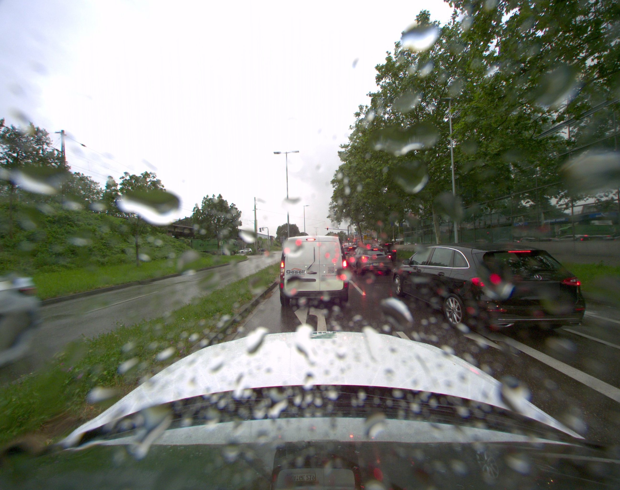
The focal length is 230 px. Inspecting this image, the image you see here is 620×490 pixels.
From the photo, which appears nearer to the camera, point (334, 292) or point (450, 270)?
point (450, 270)

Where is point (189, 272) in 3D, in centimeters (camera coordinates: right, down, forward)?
(-933, 213, 1735)

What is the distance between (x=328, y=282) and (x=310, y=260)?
670mm

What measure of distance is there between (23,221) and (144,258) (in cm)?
811

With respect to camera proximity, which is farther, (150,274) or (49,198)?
(49,198)

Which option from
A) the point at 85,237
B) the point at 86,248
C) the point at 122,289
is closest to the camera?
the point at 122,289

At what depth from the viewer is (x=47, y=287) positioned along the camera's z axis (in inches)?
157

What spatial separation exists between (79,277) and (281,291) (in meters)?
4.04

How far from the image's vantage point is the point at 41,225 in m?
18.8

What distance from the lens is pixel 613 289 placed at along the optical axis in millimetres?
6318

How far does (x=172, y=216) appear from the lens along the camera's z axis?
19.7 meters

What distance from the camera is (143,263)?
2014 centimetres

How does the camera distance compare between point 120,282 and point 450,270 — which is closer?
point 450,270

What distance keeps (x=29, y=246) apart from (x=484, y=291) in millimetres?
24070

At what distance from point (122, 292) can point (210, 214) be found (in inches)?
809

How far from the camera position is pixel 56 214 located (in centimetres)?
2186

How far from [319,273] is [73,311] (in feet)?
16.0

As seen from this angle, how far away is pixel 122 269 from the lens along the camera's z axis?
1678 cm

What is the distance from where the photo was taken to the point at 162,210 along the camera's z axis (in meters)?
17.4

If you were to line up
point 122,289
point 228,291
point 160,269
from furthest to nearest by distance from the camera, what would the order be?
point 160,269 → point 122,289 → point 228,291

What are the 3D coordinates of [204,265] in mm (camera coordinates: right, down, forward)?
(-9869, 1922, 20761)

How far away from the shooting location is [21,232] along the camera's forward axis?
17.2m

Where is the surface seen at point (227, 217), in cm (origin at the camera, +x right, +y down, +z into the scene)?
(-1159, -340, 3097)
